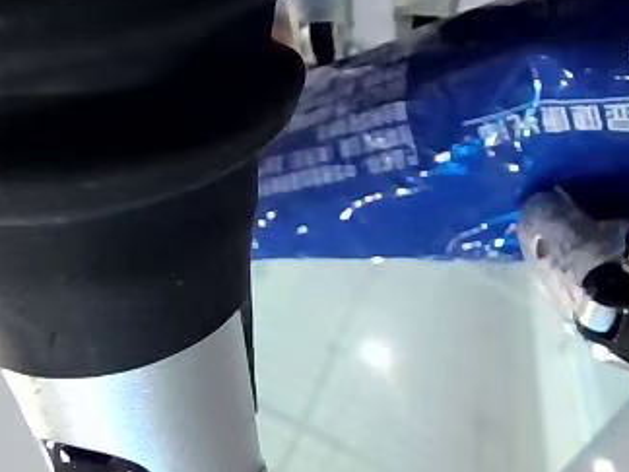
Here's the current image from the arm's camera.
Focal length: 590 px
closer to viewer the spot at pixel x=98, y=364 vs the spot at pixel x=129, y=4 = the spot at pixel x=129, y=4
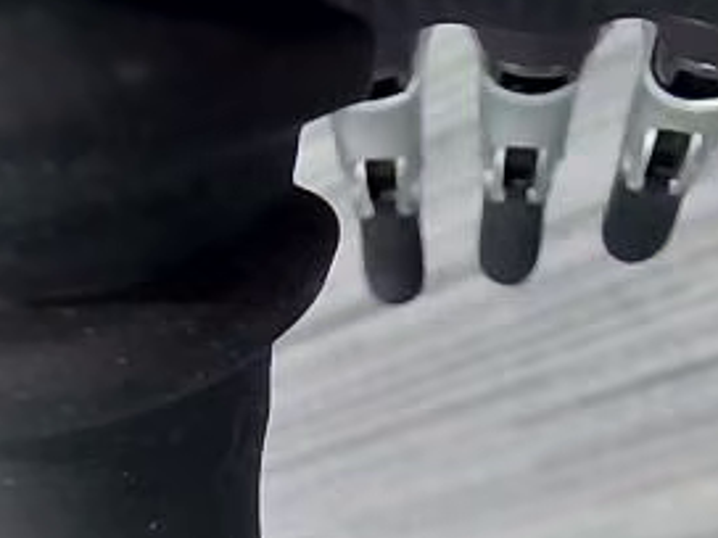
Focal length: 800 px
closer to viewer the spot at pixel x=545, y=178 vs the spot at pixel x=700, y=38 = the spot at pixel x=700, y=38
